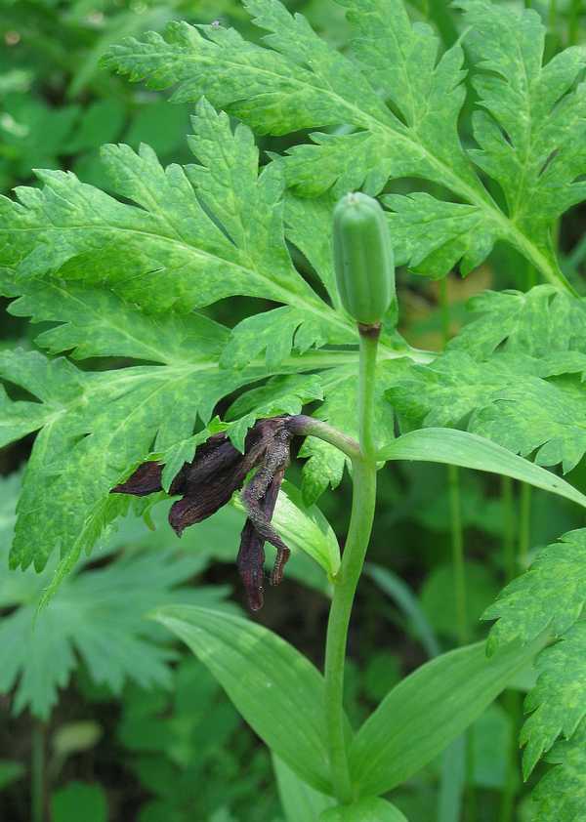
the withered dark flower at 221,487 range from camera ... 0.26 metres
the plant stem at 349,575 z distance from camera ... 0.28 metres
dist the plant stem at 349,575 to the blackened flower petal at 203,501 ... 0.04 metres
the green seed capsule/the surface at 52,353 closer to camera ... the green seed capsule
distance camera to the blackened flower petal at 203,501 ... 0.26 metres
